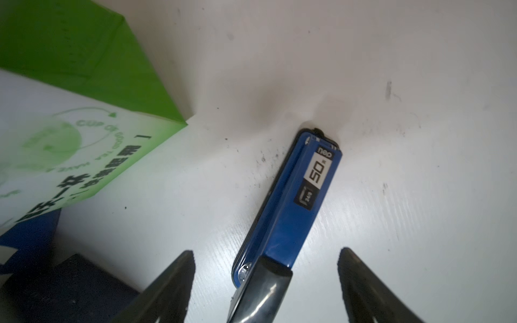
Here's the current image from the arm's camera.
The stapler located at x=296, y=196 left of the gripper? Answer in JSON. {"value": false}
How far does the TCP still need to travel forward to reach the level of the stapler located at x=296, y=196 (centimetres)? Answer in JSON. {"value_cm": 4.3}
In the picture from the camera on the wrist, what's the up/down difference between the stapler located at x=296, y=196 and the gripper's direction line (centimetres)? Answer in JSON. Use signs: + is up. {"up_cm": 0.7}
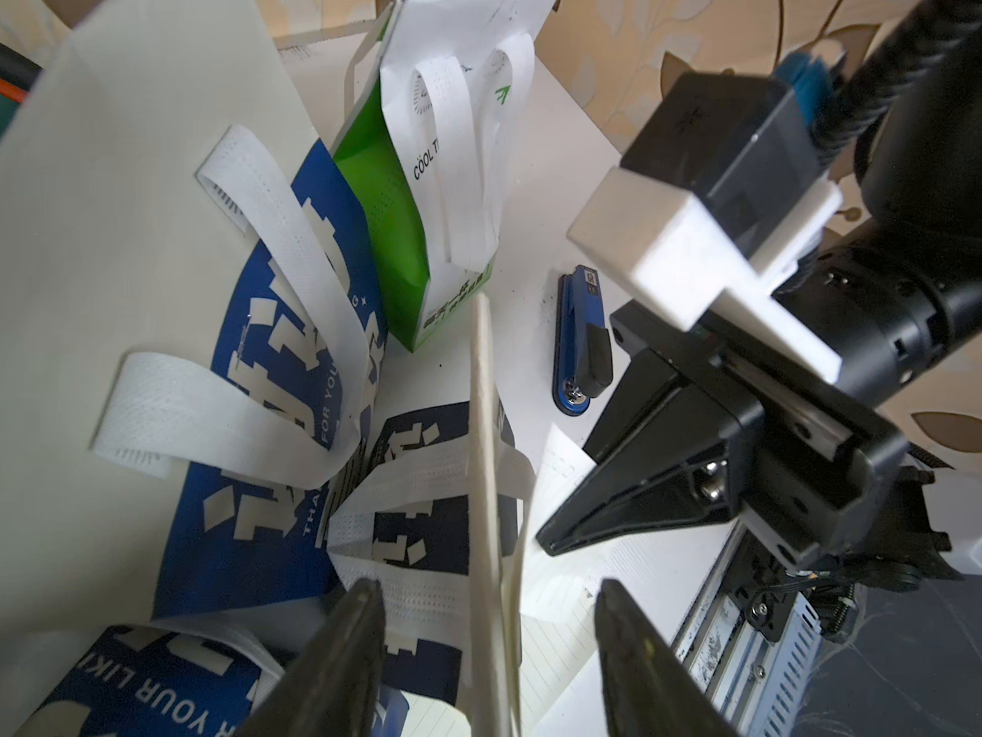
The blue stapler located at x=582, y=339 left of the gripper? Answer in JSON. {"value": false}
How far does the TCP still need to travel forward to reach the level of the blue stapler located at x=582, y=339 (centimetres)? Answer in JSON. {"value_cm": 31.2}
